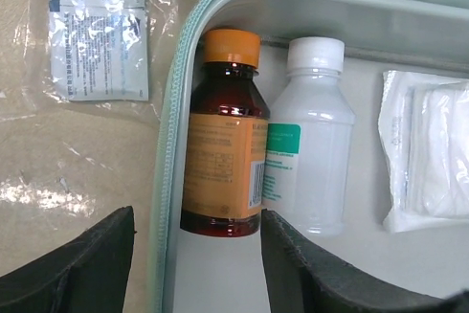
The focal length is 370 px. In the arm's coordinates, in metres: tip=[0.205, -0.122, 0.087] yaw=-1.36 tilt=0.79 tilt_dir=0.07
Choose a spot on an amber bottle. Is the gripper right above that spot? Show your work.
Amber bottle: pixel (231, 114)
Spot straight below the gripper: (189, 203)
Gap right in the picture ≈ 0.018 m
Gap up in the picture ≈ 0.042 m
Picture right, in the arm's axes = (cos(yaw), sin(yaw)) = (cos(-1.36), sin(-1.36)) = (0.209, -0.978)
Picture up, in the arm's axes = (-sin(yaw), cos(yaw)) = (0.978, 0.209)
Move = gap right * picture right + gap up * picture up = 0.018 * (0.209, -0.978) + 0.042 * (0.978, 0.209) = (0.045, -0.009) m
New position = tip + move = (0.205, -0.122) + (0.045, -0.009) = (0.250, -0.131) m
Length of the move = sqrt(0.045^2 + (-0.009)^2) = 0.046 m
Lined up (within 0.02 m)? 0.046 >= 0.02, so no
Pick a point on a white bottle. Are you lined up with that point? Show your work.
White bottle: pixel (311, 115)
Spot straight below the gripper: (189, 203)
Gap right in the picture ≈ 0.058 m
Gap up in the picture ≈ 0.043 m
Picture right, in the arm's axes = (cos(yaw), sin(yaw)) = (cos(-1.36), sin(-1.36)) = (0.209, -0.978)
Picture up, in the arm's axes = (-sin(yaw), cos(yaw)) = (0.978, 0.209)
Move = gap right * picture right + gap up * picture up = 0.058 * (0.209, -0.978) + 0.043 * (0.978, 0.209) = (0.054, -0.048) m
New position = tip + move = (0.205, -0.122) + (0.054, -0.048) = (0.259, -0.170) m
Length of the move = sqrt(0.054^2 + (-0.048)^2) = 0.072 m
Lined up (within 0.02 m)? 0.072 >= 0.02, so no
